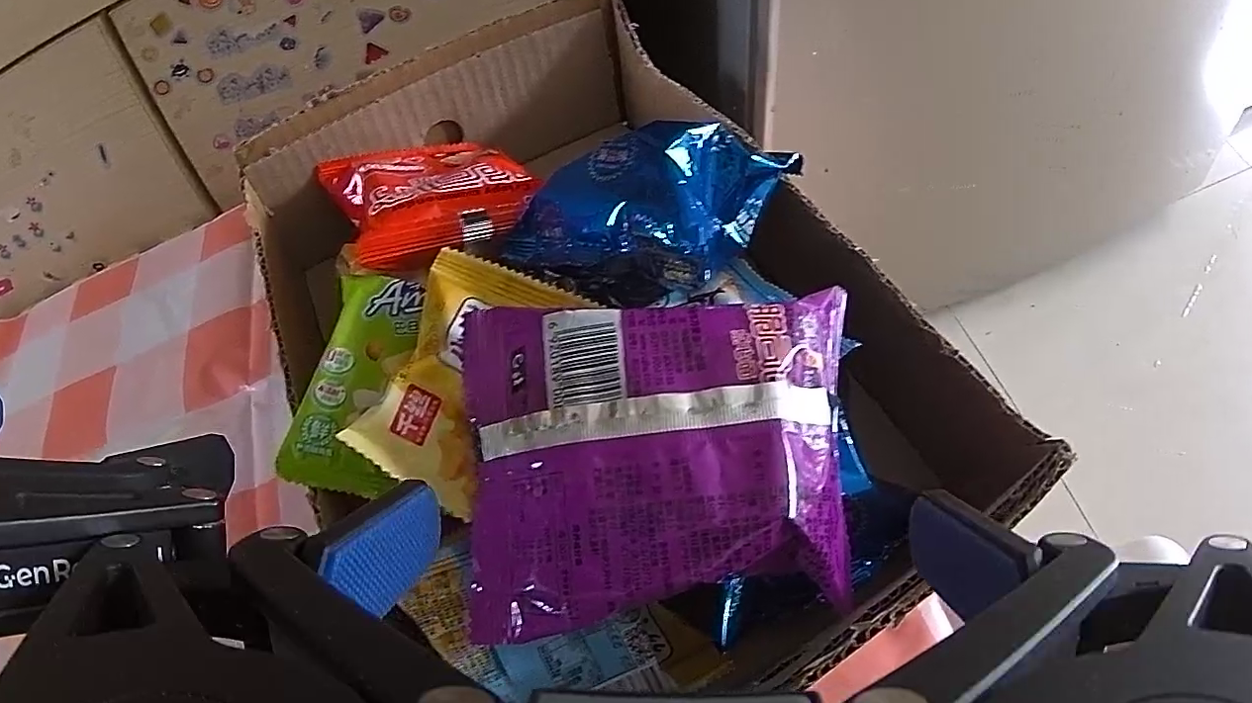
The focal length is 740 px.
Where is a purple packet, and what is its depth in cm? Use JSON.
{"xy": [659, 455], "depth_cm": 17.6}
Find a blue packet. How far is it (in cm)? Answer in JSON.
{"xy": [643, 219], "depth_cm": 22.3}
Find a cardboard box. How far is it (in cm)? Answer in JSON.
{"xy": [538, 84], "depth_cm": 34.1}
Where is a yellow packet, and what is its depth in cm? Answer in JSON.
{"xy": [418, 432], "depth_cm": 19.9}
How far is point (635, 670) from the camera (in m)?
0.195
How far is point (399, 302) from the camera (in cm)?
23.8
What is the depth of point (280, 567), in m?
0.079
